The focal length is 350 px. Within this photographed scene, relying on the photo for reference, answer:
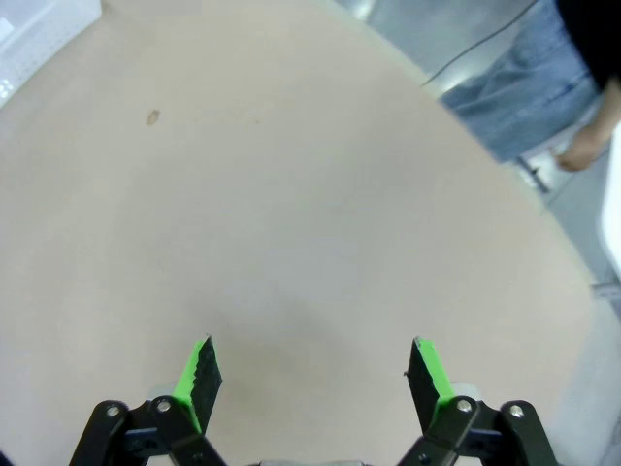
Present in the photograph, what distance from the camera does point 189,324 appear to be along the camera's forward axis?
0.269 metres

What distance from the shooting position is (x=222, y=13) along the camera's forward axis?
32.2cm

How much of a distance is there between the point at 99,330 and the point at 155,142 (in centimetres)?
17.0

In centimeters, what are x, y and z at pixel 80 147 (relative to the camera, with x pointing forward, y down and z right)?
(26.6, -9.1, -21.2)

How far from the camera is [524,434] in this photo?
0.238 ft

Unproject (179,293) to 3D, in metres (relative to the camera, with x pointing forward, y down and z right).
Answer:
(0.271, 0.038, -0.107)

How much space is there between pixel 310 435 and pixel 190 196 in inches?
9.09

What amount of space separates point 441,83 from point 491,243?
1445 mm

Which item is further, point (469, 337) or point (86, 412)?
point (469, 337)

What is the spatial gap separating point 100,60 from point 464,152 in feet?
1.343

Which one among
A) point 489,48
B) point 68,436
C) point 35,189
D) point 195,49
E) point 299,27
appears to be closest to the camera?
point 68,436

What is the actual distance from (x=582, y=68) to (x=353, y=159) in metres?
0.573

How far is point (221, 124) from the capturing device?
302 millimetres

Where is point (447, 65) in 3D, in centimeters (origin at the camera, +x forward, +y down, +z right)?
(152.7, -91.4, 68.9)

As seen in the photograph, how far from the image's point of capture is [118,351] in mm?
250

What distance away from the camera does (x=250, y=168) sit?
0.302 meters

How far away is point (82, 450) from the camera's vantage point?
0.068 m

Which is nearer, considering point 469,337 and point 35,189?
point 35,189

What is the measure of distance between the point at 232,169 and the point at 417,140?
0.195m

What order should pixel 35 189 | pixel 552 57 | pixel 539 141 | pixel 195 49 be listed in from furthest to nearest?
pixel 539 141 → pixel 552 57 → pixel 195 49 → pixel 35 189

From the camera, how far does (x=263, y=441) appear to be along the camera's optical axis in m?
0.268

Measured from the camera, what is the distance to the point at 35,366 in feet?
0.740
